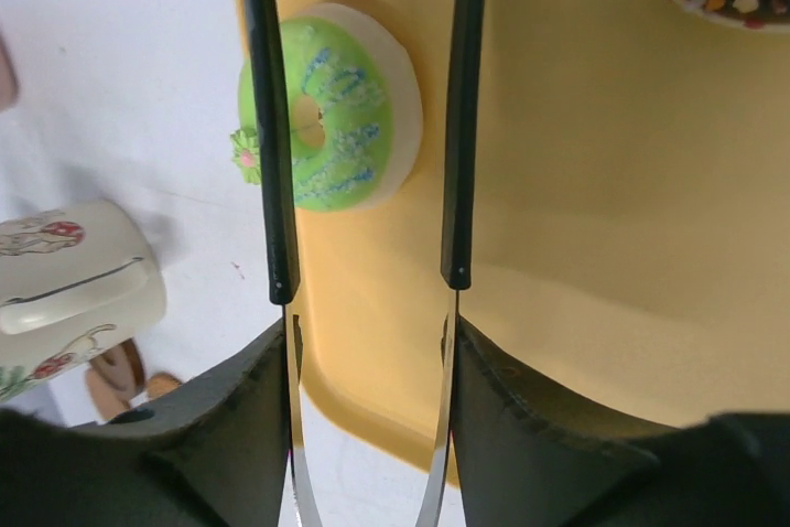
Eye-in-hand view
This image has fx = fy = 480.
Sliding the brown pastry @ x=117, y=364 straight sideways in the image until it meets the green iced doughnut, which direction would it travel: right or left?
right
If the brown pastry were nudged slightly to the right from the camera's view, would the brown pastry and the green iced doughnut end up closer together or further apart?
closer together
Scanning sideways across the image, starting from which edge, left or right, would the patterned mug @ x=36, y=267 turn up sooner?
left
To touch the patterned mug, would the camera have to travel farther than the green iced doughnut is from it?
yes
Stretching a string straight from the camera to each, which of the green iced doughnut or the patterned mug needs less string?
the green iced doughnut
